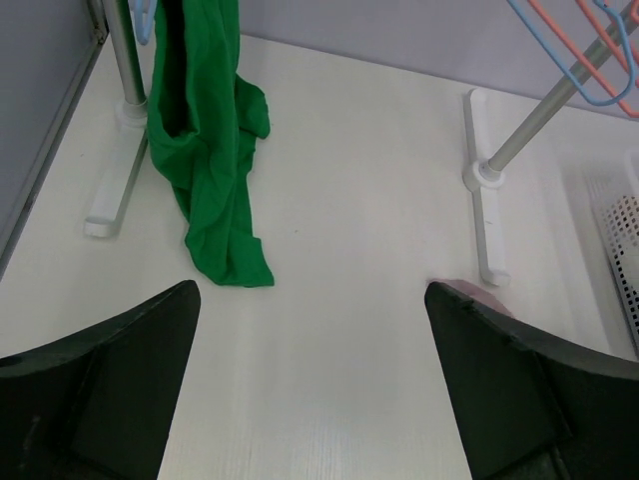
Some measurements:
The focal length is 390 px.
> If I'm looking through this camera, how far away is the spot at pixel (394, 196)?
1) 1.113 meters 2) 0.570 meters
2
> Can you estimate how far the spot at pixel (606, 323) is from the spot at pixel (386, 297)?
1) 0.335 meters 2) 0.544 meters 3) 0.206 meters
1
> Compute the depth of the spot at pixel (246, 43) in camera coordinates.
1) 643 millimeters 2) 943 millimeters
1
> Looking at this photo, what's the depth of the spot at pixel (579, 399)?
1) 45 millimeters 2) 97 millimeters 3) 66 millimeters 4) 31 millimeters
3
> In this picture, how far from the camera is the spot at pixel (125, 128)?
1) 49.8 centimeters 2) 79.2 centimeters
1
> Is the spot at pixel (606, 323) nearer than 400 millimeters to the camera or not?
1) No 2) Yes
1
